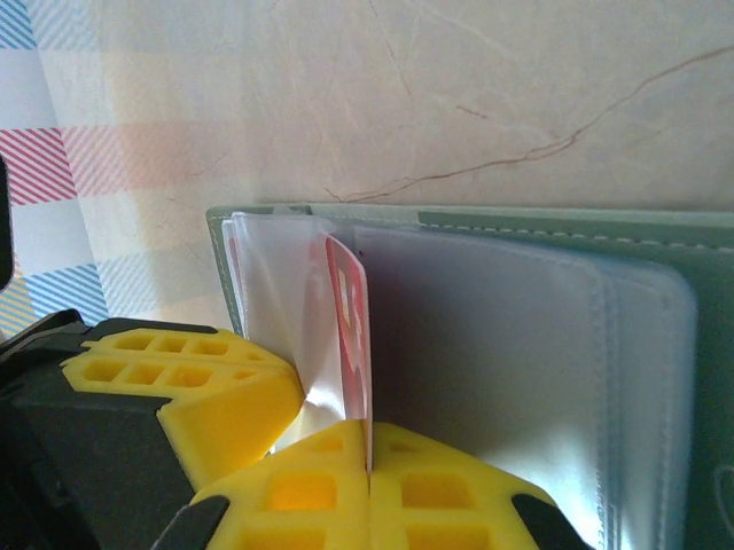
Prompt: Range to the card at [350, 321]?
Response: 10.2 cm

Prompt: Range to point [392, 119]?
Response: 9.2 cm

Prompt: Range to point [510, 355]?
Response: 7.7 cm

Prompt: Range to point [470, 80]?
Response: 7.6 cm

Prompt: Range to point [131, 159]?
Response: 27.5 cm

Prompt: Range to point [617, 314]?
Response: 6.1 cm

